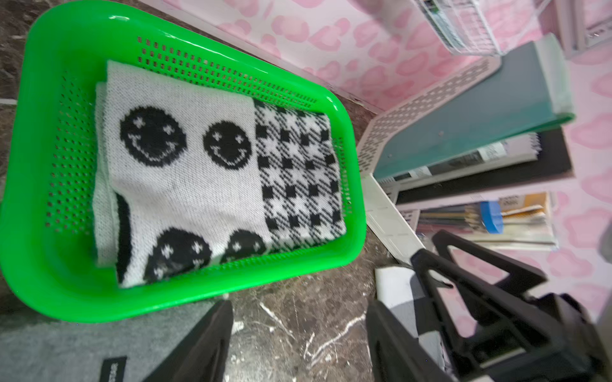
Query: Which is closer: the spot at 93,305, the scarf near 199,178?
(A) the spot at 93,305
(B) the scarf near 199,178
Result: A
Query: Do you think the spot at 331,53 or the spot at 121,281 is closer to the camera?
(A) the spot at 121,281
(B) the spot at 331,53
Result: A
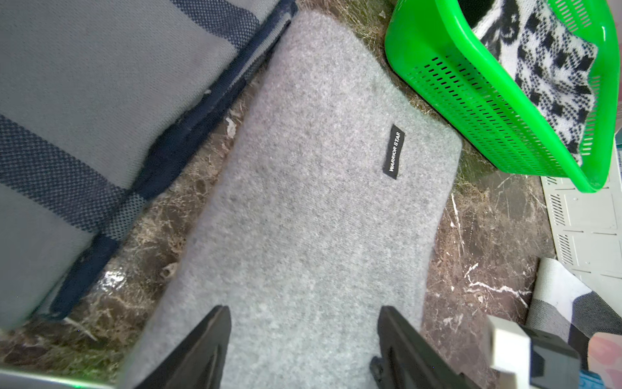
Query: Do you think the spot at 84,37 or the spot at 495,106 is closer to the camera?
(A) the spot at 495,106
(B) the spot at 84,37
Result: B
